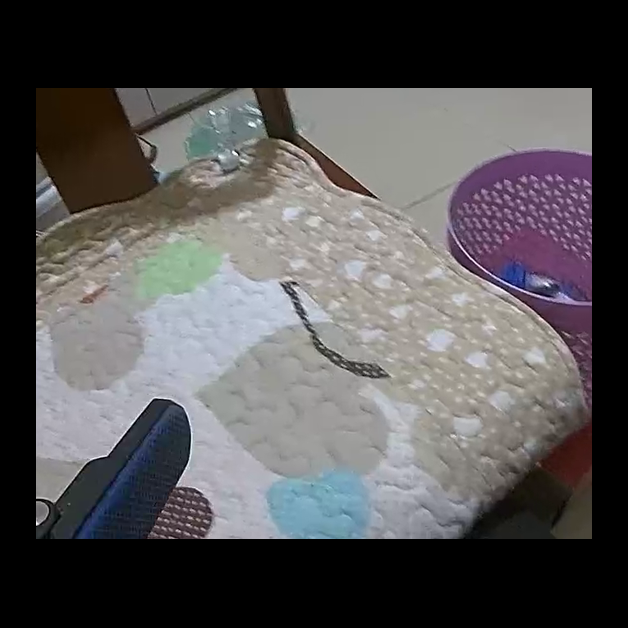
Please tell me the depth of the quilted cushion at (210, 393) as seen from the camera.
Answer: Close to 33.4 cm.
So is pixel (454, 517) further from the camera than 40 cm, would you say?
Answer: No.
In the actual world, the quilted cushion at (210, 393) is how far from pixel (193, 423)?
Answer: About 2.4 cm.
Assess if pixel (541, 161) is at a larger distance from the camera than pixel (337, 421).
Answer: Yes.
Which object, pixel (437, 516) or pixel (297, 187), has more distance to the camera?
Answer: That's pixel (297, 187).
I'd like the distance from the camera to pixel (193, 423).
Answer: It's 32.3 cm away.
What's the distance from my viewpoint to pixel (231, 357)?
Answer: It's roughly 35.1 cm from the lens.
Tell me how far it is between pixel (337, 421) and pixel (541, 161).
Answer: About 33.3 cm, straight-line.
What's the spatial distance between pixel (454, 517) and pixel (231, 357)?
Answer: Looks like 18.4 cm.
